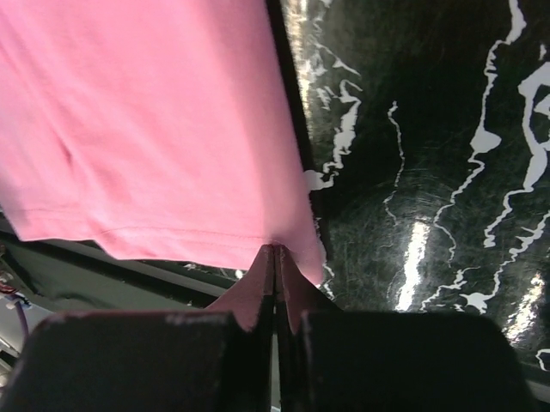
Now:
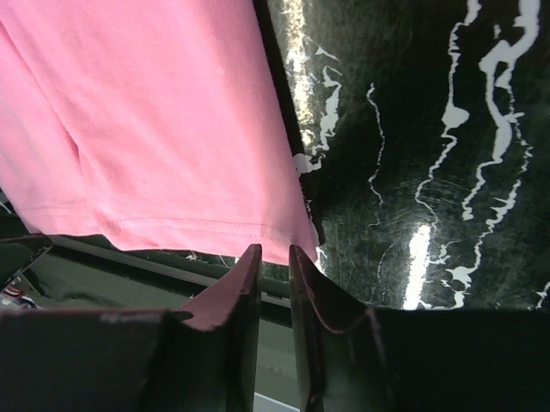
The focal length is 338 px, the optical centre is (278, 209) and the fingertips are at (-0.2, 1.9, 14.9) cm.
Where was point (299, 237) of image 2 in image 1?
[305, 254]
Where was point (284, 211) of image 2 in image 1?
[290, 227]
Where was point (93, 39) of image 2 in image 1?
[86, 41]
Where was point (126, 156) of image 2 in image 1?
[123, 164]
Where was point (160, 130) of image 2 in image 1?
[160, 138]
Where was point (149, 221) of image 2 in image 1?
[146, 231]
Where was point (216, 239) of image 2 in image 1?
[218, 252]
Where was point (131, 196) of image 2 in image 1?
[127, 205]
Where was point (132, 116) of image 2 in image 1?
[132, 121]
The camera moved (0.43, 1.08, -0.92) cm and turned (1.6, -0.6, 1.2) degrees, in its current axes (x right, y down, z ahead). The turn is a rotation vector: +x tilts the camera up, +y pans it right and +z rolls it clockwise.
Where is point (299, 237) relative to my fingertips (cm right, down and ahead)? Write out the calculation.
In image 1: (305, 254)
Lens distortion: small
Corrected for the turn = (305, 254) rotated by (-1.6, 0.6, -1.2) degrees = (310, 263)
Shift in y = 263 - 237 = 26 px
Pixels from centre = 263 - 209 = 54 px
Depth = (focal length × move down - pixels from centre × move ahead) / shift = (338 × 1.08 - 54 × (-0.92)) / 26 = (365.04 - (-49.68)) / 26 = 414.72 / 26 = 16.0 cm
Right of the camera = (x - centre x) × depth / focal length = (299 - 278) × 16.0 / 338 = 1.0 cm
Down from the camera = (y - centre y) × depth / focal length = (237 - 209) × 16.0 / 338 = 1.3 cm
From the fingertips = (right, down, depth) - fingertips = (1.0, 1.3, 16.0) - (-0.2, 1.9, 14.9) = (1.2, -0.6, 1.1) cm
If I closed now, would that point be between the fingertips? maybe
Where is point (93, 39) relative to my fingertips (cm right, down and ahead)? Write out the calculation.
In image 1: (86, 41)
Lens distortion: small
Corrected for the turn = (86, 41) rotated by (-1.6, 0.6, -1.2) degrees = (90, 57)
Shift in y = 57 - 39 = 18 px
Pixels from centre = 57 - 209 = -152 px
Depth = (focal length × move down - pixels from centre × move ahead) / shift = (338 × 1.08 - (-152) × (-0.92)) / 18 = (365.04 - 139.84) / 18 = 225.2 / 18 = 12.5 cm
Right of the camera ≈ -7.0 cm
Down from the camera ≈ -6.4 cm
From the fingertips = (right, down, depth) - fingertips = (-7.0, -6.4, 12.5) - (-0.2, 1.9, 14.9) = (-6.8, -8.3, -2.4) cm
If I closed now, would that point be between the fingertips? no
